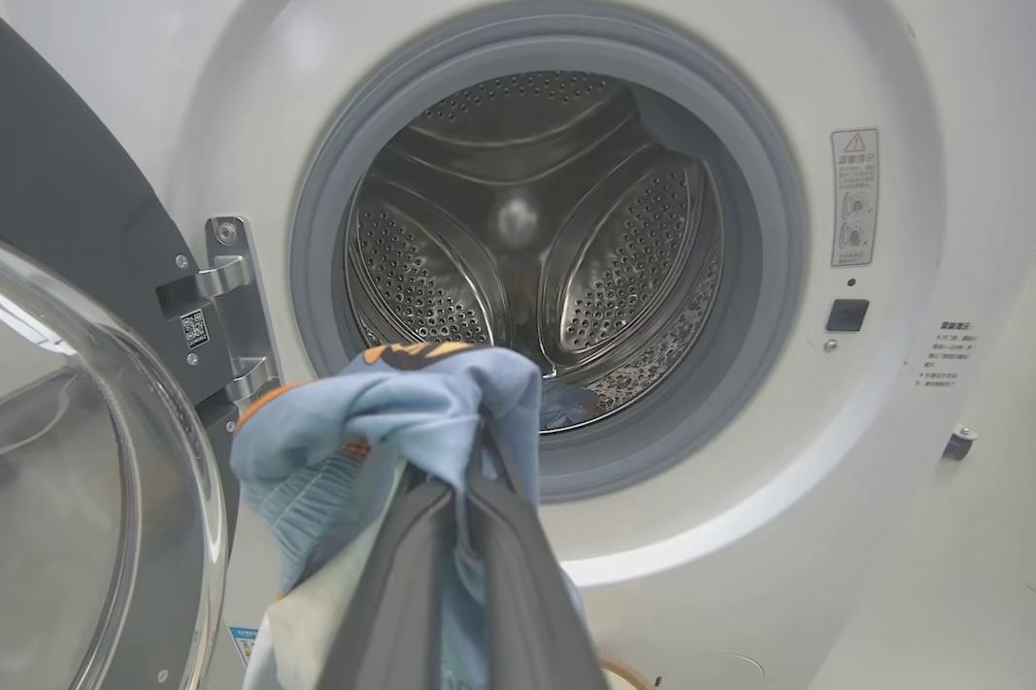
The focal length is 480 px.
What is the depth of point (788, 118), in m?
0.271
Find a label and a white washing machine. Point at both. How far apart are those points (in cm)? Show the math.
Label: at (853, 143), depth ≈ 27.4 cm
White washing machine: at (781, 283), depth ≈ 31.2 cm
Gap in the image plane ≈ 8.0 cm
Depth gap = 31.2 − 27.4 = 3.8 cm
Total distance = √(gap in the image plane² + depth gap²) = √(8.0² + 3.8²) = 8.9 cm
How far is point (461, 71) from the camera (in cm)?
26.9
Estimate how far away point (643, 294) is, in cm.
68.4
